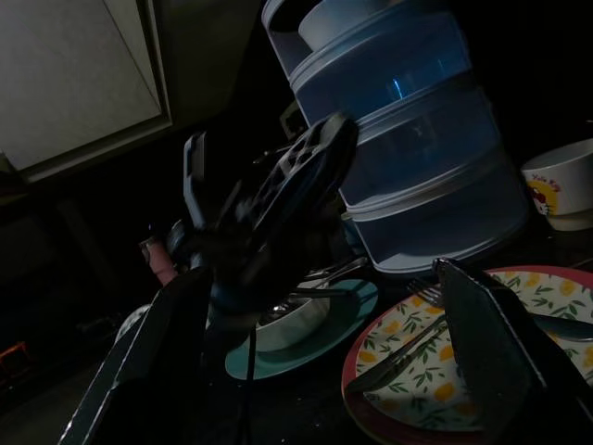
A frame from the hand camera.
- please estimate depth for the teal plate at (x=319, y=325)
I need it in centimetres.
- Estimated at 45.2 cm.
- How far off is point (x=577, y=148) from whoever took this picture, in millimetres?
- 407 mm, roughly.
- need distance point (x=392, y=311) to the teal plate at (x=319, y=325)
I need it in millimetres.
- ~111 mm
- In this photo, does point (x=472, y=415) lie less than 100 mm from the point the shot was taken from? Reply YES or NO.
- NO
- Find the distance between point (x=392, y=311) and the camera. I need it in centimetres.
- Around 37.4 cm.
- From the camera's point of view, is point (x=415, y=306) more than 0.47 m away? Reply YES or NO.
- NO
